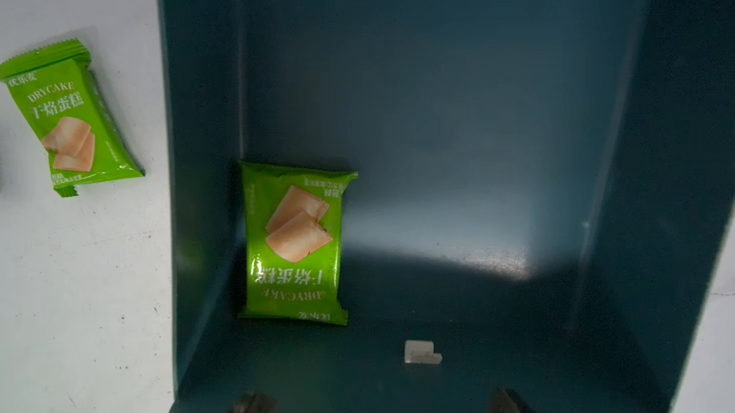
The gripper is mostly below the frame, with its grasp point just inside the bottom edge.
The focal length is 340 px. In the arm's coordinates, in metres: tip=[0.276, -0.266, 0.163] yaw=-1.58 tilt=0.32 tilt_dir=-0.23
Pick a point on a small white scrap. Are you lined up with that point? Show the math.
Small white scrap: at (430, 357)
Going straight down, the gripper lands at: (352, 283)
Error right in the image ≈ 0.035 m
Error up in the image ≈ -0.024 m
Image right, in the arm's axes = (cos(yaw), sin(yaw)) = (cos(-1.58), sin(-1.58)) = (-0.009, -1.000)
Image up, in the arm's axes = (-sin(yaw), cos(yaw)) = (1.000, -0.009)
Move = error right × image right + error up × image up = 0.035 × (-0.009, -1.000) + (-0.024) × (1.000, -0.009) = (-0.024, -0.035) m
New position = tip + move = (0.276, -0.266) + (-0.024, -0.035) = (0.252, -0.301) m
Distance to move = √((-0.024)² + (-0.035)²) = 0.042 m
Lined up (within 0.02 m)? 0.042 ≥ 0.02, so no
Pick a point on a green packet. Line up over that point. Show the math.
Green packet: at (48, 79)
Going straight down, the gripper lands at: (352, 283)
Error right in the image ≈ -0.177 m
Error up in the image ≈ 0.107 m
Image right, in the arm's axes = (cos(yaw), sin(yaw)) = (cos(-1.58), sin(-1.58)) = (-0.009, -1.000)
Image up, in the arm's axes = (-sin(yaw), cos(yaw)) = (1.000, -0.009)
Move = error right × image right + error up × image up = -0.177 × (-0.009, -1.000) + 0.107 × (1.000, -0.009) = (0.109, 0.176) m
New position = tip + move = (0.276, -0.266) + (0.109, 0.176) = (0.385, -0.090) m
Distance to move = √(0.109² + 0.176²) = 0.207 m
Lined up before the move (within 0.02 m)? 0.207 ≥ 0.02, so no
